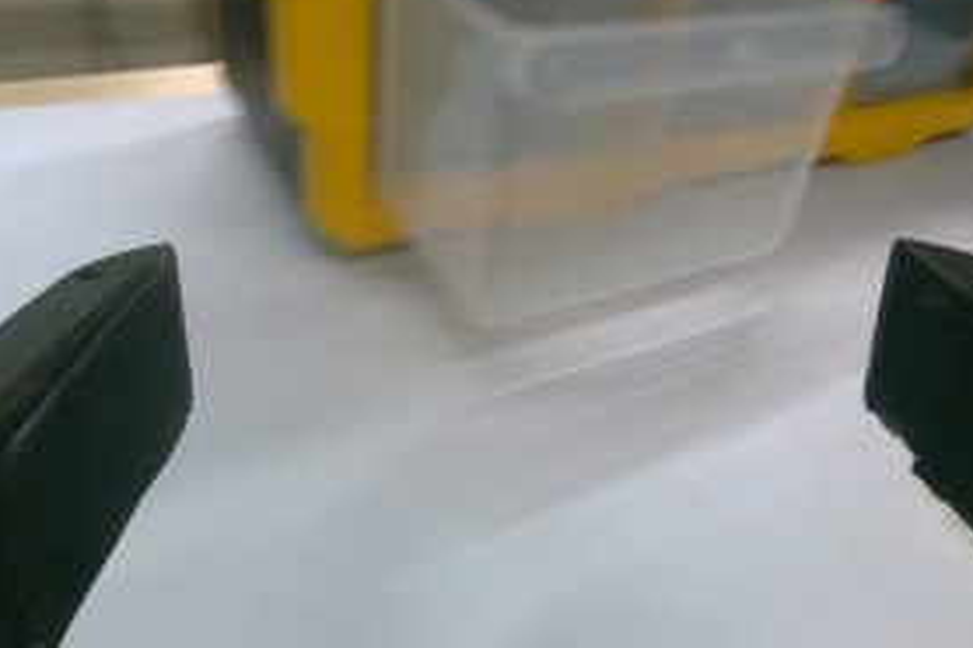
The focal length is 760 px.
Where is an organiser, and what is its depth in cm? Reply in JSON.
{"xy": [607, 82], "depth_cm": 16.1}
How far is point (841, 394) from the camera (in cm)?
22.2
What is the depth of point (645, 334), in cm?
24.0
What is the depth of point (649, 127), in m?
0.187
